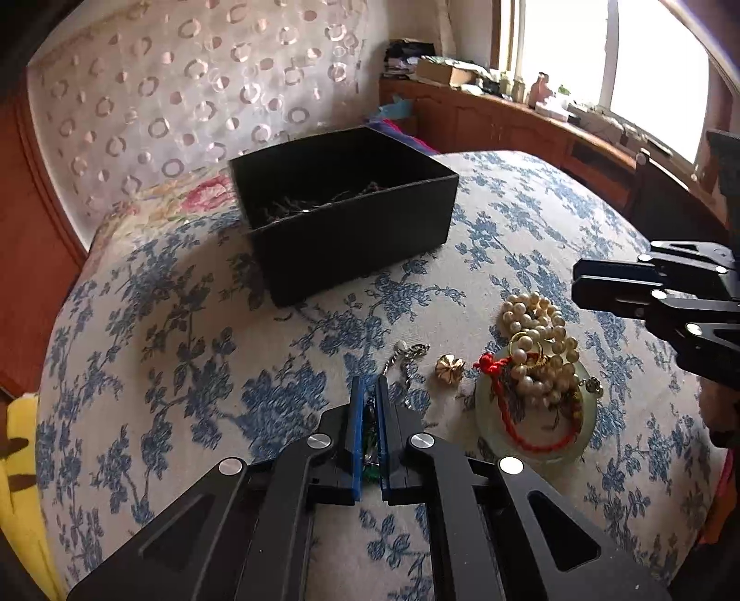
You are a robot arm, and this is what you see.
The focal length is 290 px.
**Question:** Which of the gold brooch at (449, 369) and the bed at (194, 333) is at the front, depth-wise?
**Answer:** the gold brooch

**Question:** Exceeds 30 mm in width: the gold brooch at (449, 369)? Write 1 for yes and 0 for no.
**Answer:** 0

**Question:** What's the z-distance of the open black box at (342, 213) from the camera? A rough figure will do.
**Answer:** 14 cm

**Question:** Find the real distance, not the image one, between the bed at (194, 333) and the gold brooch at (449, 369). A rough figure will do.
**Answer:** 15 cm

